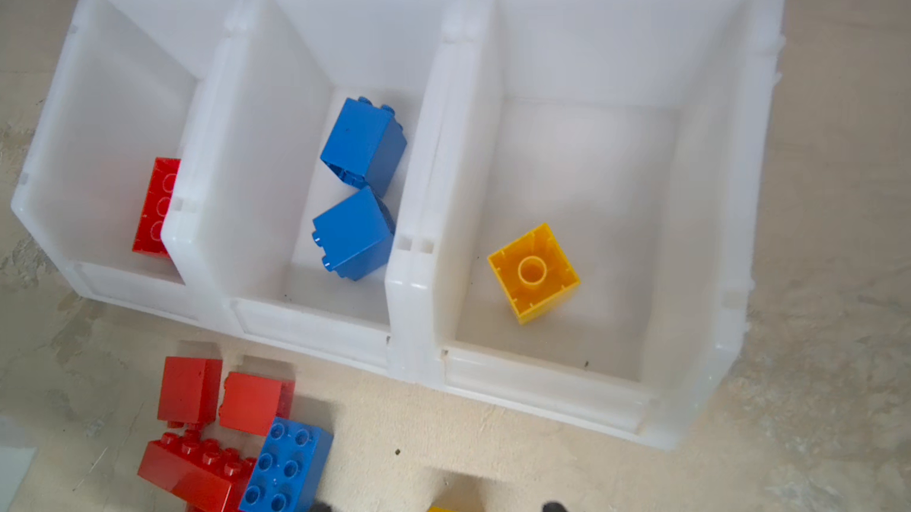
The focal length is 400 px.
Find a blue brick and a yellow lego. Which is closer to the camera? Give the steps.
Blue brick: at (278, 497), depth ~ 21.5 cm
Yellow lego: at (539, 280), depth ~ 18.7 cm
Depths: 18.7 < 21.5
Answer: yellow lego
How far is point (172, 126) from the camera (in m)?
0.300
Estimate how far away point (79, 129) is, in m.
0.243
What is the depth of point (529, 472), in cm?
21.7
